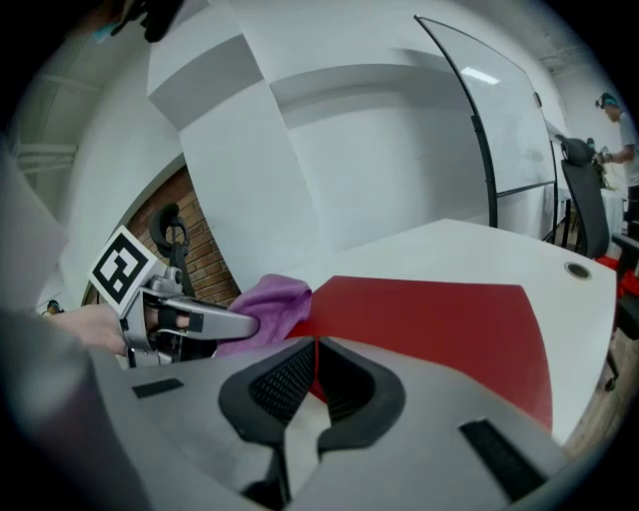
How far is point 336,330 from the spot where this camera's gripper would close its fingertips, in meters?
0.062

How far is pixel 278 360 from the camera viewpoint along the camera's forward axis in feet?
0.235

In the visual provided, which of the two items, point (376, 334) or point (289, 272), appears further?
point (289, 272)

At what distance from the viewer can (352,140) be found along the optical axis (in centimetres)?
55.6

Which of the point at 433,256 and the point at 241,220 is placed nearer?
the point at 433,256

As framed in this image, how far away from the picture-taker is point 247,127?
384mm

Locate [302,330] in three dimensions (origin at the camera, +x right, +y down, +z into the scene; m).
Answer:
(-0.021, 0.088, 0.172)

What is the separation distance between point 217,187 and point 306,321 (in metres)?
0.548

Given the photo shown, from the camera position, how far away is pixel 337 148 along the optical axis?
1.862 feet

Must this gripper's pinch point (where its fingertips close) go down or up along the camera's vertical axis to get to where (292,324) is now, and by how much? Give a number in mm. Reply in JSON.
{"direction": "down", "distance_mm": 31}

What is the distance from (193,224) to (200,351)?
78.1 centimetres

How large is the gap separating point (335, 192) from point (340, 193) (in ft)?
0.075

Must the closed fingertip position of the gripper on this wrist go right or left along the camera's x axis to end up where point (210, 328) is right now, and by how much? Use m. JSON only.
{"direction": "left", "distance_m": 0.104}

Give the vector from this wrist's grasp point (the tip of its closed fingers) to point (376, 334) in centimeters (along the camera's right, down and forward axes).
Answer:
(6.4, 2.2, 2.7)

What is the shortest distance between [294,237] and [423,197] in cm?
67.4

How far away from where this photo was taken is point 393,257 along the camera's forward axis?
1.217 feet

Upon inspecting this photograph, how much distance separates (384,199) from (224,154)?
0.685 meters

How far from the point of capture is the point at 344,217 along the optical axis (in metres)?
0.670

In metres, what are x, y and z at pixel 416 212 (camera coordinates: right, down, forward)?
(0.495, -0.237, 0.667)

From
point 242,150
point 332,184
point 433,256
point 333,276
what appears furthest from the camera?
point 332,184

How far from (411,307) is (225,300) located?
952 millimetres

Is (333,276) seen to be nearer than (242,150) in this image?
Yes

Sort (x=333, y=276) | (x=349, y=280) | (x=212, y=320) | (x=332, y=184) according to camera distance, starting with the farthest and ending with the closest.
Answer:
(x=332, y=184), (x=333, y=276), (x=349, y=280), (x=212, y=320)

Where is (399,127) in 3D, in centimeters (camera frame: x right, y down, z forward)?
(38.4, -62.7, 52.9)

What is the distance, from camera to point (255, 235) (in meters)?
0.509

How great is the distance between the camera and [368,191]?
0.633 m

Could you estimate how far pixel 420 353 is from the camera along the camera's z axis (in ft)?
0.321
